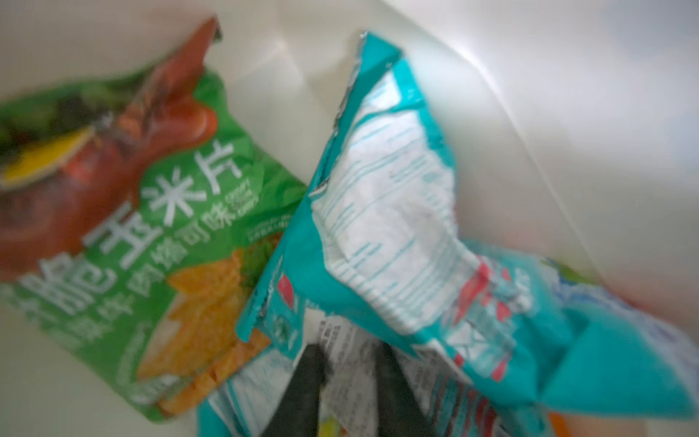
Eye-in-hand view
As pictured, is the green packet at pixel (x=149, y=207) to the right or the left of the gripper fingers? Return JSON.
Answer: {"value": "left"}
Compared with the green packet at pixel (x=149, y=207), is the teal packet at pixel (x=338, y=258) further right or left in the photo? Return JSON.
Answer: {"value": "right"}
